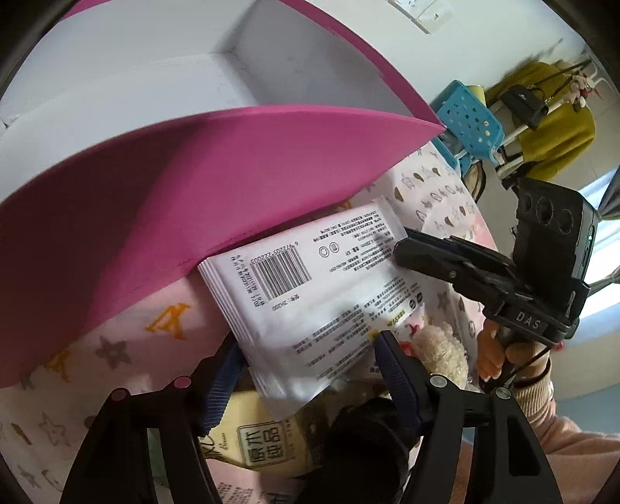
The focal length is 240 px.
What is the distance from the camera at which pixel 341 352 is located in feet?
0.360

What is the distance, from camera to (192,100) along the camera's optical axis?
5.65 inches

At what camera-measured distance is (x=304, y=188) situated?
0.095 m

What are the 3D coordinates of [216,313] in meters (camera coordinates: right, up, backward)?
(-0.051, -0.023, -0.120)

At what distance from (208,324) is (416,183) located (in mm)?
275

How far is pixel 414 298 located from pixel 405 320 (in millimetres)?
18

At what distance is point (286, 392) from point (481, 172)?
1336 mm

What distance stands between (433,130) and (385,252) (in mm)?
81

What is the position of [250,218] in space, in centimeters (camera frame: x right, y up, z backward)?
(-2.4, 2.1, -9.3)

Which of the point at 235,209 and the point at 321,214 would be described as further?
the point at 321,214

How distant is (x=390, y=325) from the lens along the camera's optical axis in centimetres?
13.0

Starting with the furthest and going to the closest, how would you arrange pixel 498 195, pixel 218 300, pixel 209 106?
1. pixel 498 195
2. pixel 209 106
3. pixel 218 300

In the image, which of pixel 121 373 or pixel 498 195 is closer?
pixel 121 373

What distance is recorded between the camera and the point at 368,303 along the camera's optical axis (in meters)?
0.126

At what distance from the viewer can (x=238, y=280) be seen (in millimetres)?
103

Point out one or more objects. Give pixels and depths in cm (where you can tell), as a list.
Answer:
- yellow pack (259, 442): 8.5 cm
- cream plush toy (441, 349)

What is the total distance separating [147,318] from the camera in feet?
0.331

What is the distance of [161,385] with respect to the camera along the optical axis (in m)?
0.094
